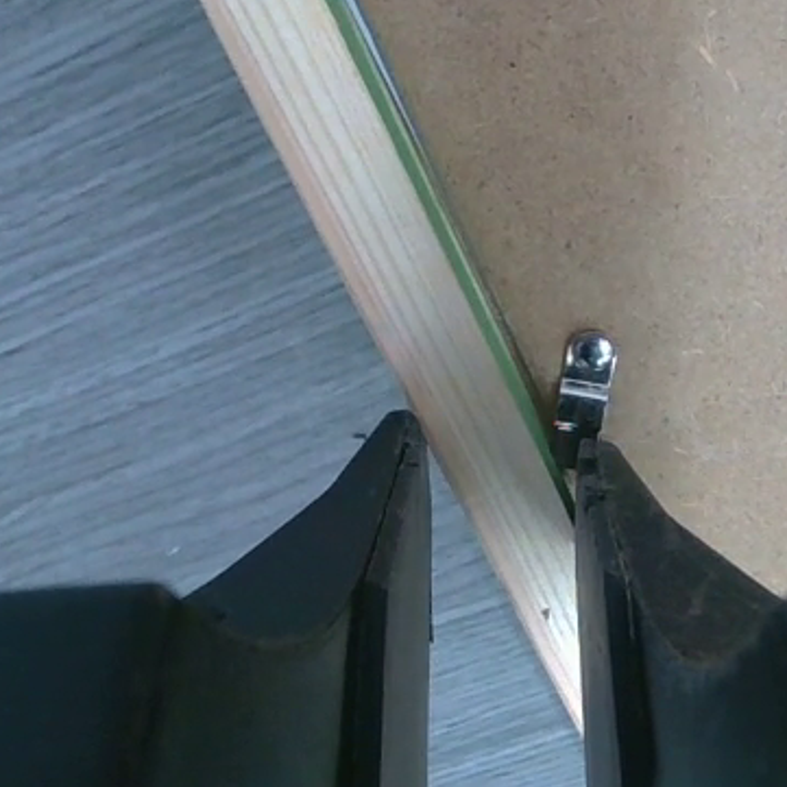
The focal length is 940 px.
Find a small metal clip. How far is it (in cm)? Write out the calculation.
Position in the image: (589, 365)
Endpoints: (570, 468), (595, 329)
Span in pixels = √((595 − 570)² + (468 − 329)²) = 141 px
Real span ≈ 2.3 cm
Distance = focal length × real span ÷ span in pixels = 940 × 2.3 ÷ 141 = 15.3 cm
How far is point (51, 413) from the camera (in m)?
0.16
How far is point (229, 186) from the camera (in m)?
0.15
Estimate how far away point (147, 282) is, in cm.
15.3
